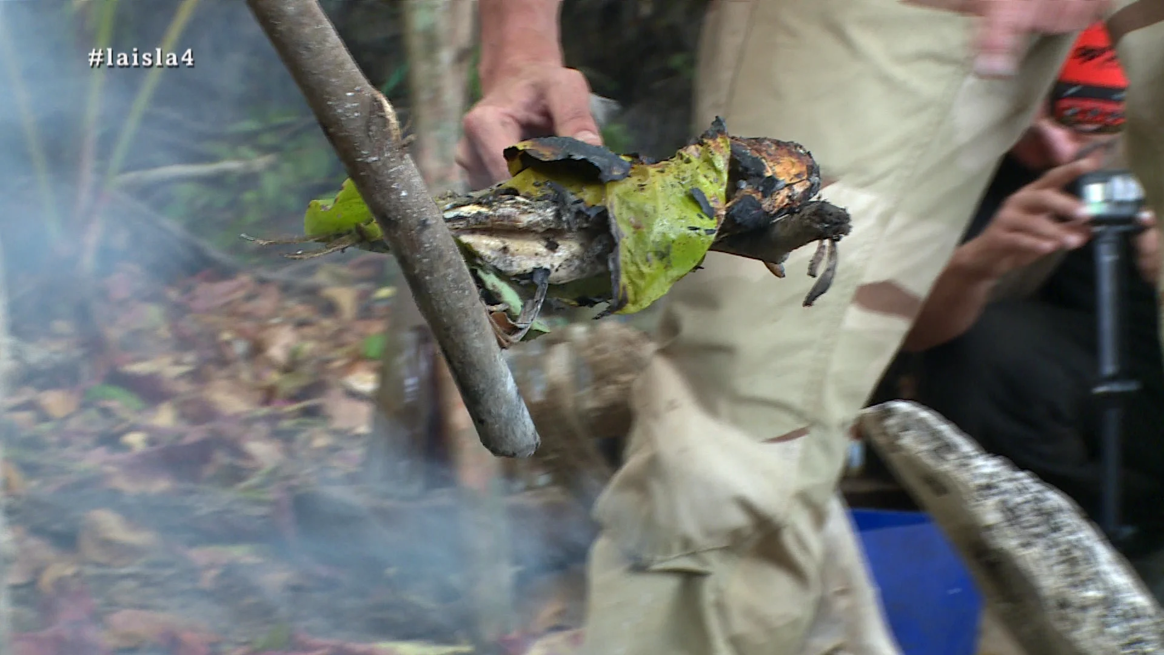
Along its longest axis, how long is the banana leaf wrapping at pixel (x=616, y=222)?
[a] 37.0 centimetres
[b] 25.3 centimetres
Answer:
[a]
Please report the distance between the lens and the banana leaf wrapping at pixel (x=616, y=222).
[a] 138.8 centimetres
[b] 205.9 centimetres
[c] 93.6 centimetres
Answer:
[c]
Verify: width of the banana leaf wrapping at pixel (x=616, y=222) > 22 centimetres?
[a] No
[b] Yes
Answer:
[a]
